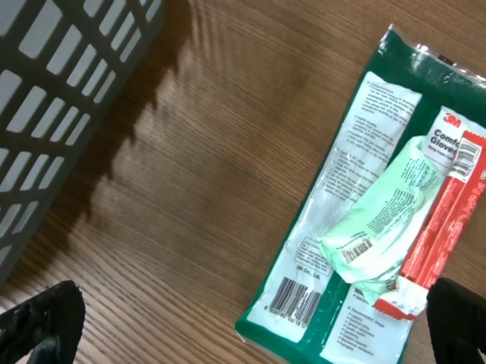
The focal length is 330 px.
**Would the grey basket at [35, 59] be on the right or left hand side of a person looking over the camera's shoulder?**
left

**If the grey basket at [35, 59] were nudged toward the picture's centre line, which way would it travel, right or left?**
right

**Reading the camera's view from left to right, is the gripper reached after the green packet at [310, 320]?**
no

